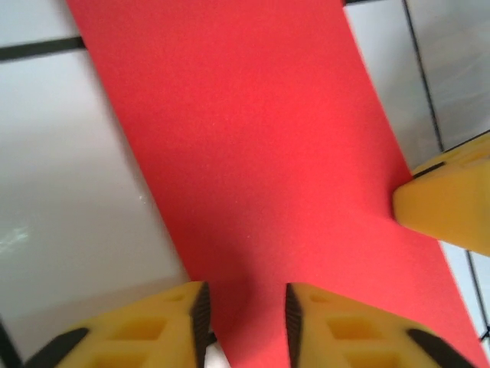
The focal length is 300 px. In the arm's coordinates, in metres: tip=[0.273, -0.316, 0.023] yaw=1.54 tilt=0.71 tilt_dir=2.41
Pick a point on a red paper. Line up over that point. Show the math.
Red paper: at (246, 103)
Spot straight below the gripper: (230, 286)
Offset right in the image ≈ 0.005 m
Offset up in the image ≈ 0.064 m
Image right, in the arm's axes = (cos(yaw), sin(yaw)) = (cos(1.54), sin(1.54)) = (0.031, 1.000)
Image up, in the arm's axes = (-sin(yaw), cos(yaw)) = (-1.000, 0.031)
Move = offset right * image right + offset up * image up = 0.005 * (0.031, 1.000) + 0.064 * (-1.000, 0.031) = (-0.064, 0.007) m
Goal = tip + move = (0.273, -0.316) + (-0.064, 0.007) = (0.209, -0.309) m
Length of the move = sqrt((-0.064)^2 + 0.007^2) = 0.064 m
Lined up before the move (within 0.02 m)? 0.064 >= 0.02, so no
